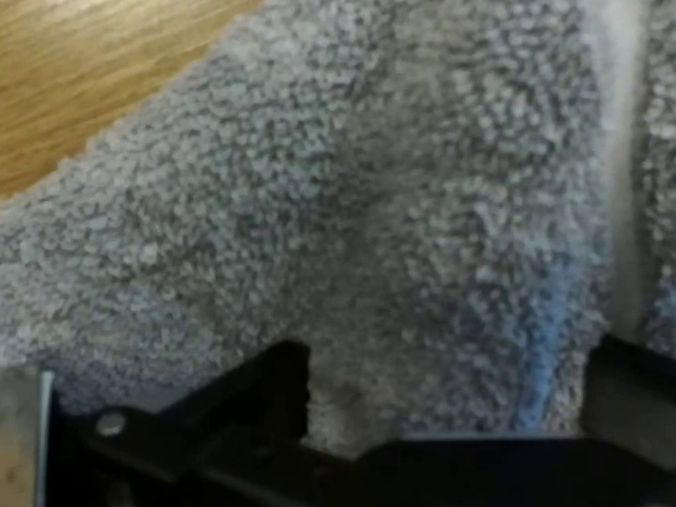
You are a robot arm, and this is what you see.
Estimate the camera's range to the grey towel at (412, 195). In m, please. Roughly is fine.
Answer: 0.12 meters.
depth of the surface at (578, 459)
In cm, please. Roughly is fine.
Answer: 9 centimeters.
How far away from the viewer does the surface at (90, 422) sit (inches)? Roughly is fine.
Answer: 4 inches.
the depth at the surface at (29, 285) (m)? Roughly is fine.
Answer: 0.12 meters.
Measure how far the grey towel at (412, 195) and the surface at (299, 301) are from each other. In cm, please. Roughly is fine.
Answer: 4 centimeters.
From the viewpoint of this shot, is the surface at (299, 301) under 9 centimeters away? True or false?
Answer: False.
